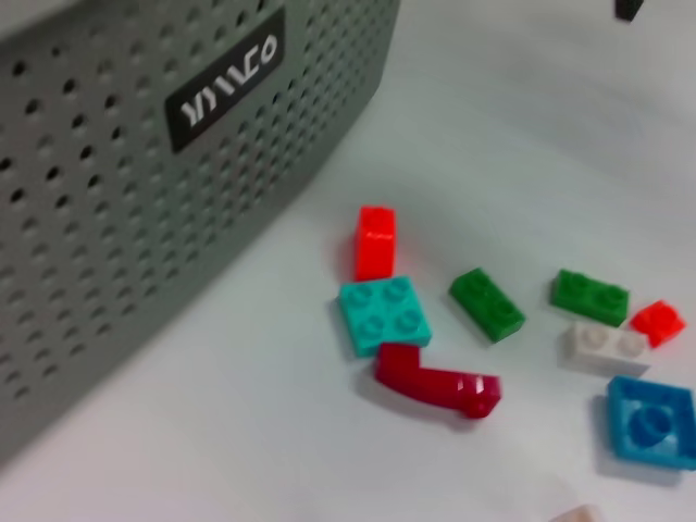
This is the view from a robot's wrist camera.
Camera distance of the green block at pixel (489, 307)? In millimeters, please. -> Close to 279 mm.
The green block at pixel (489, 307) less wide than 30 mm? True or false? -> true
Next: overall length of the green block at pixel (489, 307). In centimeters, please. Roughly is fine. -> Best guess, 3 cm.
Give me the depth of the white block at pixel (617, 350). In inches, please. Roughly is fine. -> About 11 in from the camera.
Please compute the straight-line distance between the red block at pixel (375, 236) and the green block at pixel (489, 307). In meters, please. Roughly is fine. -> They're about 0.06 m apart.
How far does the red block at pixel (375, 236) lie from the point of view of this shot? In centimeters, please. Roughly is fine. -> Close to 29 cm.
